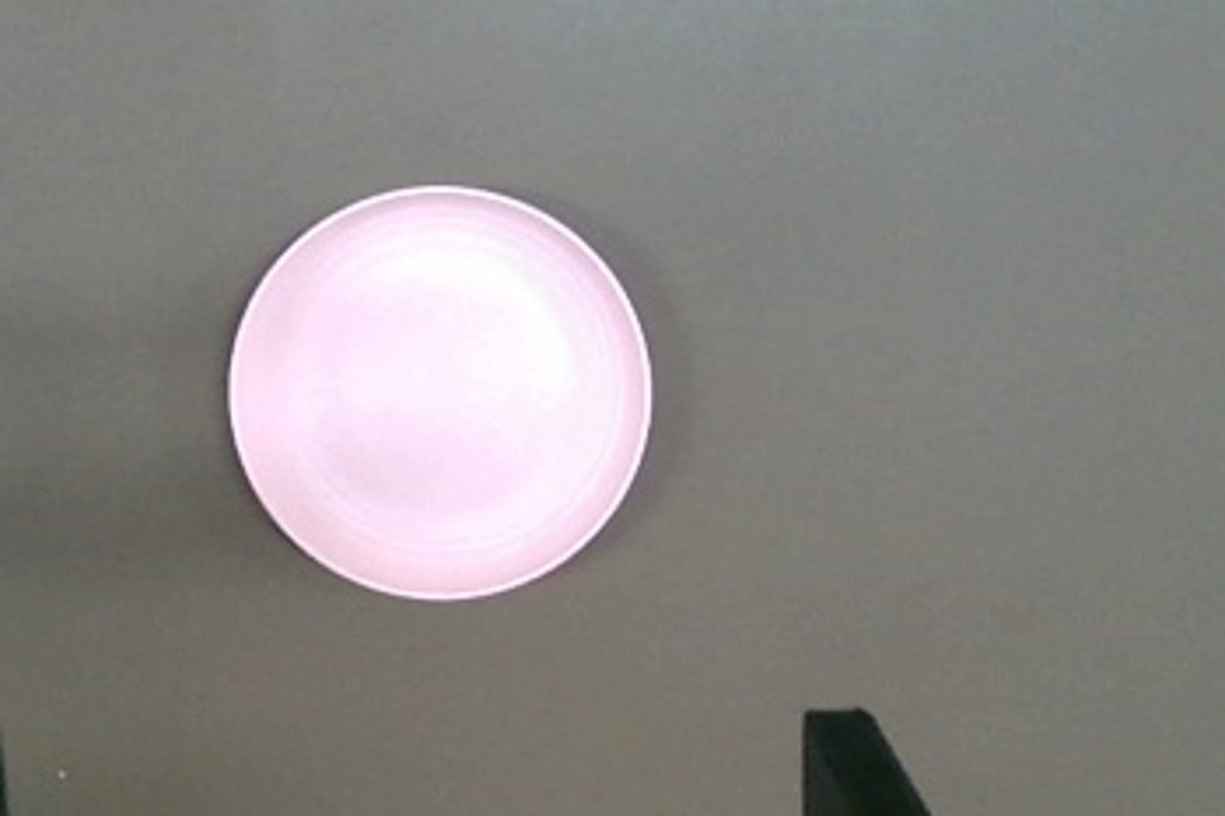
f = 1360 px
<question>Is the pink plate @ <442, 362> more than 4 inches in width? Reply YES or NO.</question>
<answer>YES</answer>
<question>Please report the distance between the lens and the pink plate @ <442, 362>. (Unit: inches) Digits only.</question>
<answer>25.6</answer>
